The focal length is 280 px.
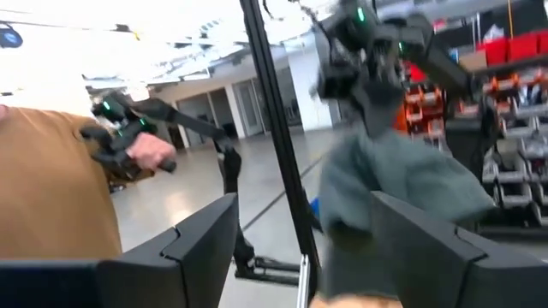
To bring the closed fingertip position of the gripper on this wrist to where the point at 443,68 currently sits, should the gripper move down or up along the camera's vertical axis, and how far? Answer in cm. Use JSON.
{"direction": "up", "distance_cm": 16.9}

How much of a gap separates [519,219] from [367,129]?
229.0 centimetres

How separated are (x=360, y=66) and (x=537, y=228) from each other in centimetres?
228.9

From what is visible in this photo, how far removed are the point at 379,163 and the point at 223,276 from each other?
250 mm

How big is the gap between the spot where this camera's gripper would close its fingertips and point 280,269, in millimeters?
821

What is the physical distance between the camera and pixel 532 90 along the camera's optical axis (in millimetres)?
1690

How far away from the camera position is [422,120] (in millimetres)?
2138

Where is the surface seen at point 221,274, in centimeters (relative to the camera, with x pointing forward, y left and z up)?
(8.3, 1.6, -3.6)

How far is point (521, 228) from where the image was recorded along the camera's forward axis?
1.88 m

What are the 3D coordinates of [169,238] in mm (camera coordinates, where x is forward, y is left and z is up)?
(67, 25, -20)

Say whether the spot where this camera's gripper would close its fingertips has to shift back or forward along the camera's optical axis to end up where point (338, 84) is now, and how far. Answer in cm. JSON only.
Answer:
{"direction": "forward", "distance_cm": 26.7}

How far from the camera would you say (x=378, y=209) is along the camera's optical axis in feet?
0.32

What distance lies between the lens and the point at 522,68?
5.562 ft

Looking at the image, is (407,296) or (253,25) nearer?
(407,296)

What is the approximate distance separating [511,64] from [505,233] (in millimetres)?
1151

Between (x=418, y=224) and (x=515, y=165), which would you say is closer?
(x=418, y=224)

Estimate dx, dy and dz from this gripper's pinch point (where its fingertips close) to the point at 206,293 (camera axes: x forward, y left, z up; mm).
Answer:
(-37, 28, -18)

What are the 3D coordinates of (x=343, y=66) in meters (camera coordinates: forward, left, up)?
(0.371, -0.093, 0.121)

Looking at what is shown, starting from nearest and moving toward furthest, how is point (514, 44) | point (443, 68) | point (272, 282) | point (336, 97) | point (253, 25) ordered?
point (336, 97)
point (443, 68)
point (253, 25)
point (272, 282)
point (514, 44)

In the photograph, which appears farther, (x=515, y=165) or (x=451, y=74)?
(x=515, y=165)

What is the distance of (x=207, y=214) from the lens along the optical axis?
8.2 cm

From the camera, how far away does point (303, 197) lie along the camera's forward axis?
697 mm

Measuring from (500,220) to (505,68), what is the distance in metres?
1.05

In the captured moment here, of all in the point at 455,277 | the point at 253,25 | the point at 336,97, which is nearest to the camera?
the point at 455,277

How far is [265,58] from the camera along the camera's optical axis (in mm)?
626

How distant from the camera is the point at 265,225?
3.10 meters

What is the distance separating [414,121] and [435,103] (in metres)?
0.20
